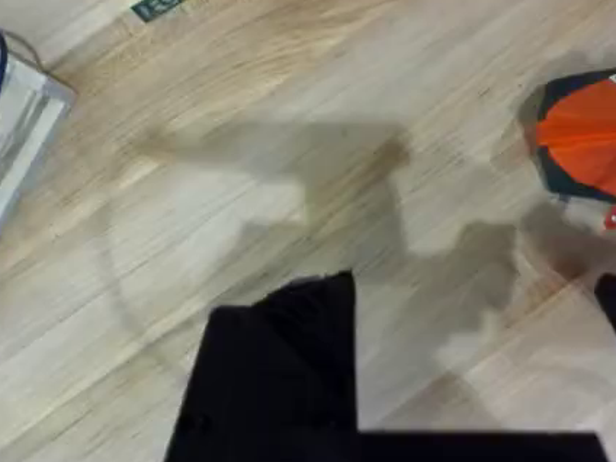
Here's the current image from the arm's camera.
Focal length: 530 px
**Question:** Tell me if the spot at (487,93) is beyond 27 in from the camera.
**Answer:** no

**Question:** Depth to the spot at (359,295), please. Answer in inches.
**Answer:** 14.2 in

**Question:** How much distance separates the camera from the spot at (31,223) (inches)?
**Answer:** 14.2 in

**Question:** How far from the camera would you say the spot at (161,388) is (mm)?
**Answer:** 365 mm

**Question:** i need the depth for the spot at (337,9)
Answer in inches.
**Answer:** 13.9 in

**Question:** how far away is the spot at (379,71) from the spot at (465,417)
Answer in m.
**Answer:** 0.249 m

